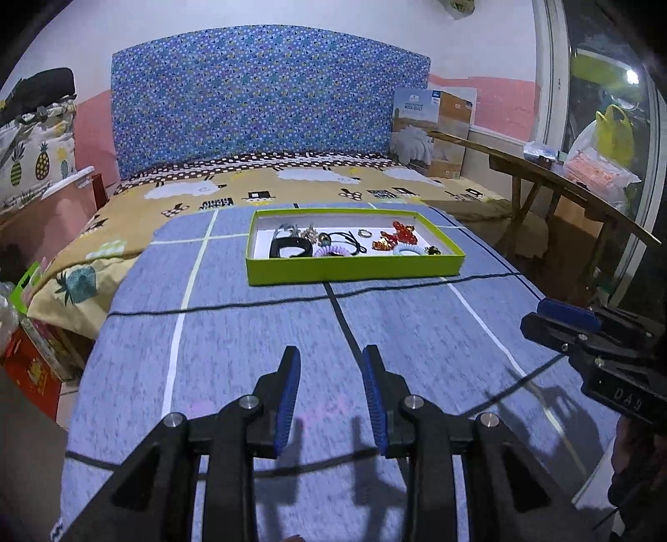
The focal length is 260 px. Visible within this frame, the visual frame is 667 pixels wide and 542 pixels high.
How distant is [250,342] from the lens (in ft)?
0.697

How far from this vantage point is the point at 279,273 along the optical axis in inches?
10.66

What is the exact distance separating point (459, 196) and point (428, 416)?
3.793ft

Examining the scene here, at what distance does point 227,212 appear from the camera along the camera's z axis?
448 mm

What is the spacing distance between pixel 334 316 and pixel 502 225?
34.49 inches

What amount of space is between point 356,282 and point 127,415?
0.867 ft

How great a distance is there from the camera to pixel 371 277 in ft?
0.965

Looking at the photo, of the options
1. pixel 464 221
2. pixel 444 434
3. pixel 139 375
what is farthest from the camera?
pixel 464 221

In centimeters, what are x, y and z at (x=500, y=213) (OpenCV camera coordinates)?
(67.6, -29.1, 82.4)

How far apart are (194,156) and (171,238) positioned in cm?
112.0

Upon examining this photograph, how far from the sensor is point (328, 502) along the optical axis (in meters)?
0.111

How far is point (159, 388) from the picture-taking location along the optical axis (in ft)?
0.521

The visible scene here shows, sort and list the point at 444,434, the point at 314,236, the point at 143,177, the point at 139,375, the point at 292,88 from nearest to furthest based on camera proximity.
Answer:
the point at 444,434, the point at 139,375, the point at 314,236, the point at 143,177, the point at 292,88

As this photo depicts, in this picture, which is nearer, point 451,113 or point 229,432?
point 229,432

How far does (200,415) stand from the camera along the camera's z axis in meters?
0.149

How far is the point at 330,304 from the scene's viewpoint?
0.261m

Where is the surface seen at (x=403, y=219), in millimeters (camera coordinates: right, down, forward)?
(127, -117, 422)

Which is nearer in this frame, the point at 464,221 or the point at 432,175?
the point at 464,221

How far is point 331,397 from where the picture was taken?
0.175 metres

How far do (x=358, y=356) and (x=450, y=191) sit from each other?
1101 millimetres

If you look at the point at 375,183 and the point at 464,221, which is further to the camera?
the point at 375,183

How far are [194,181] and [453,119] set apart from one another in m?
1.347

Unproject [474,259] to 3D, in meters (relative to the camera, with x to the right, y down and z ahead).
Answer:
(0.236, -0.044, 0.370)
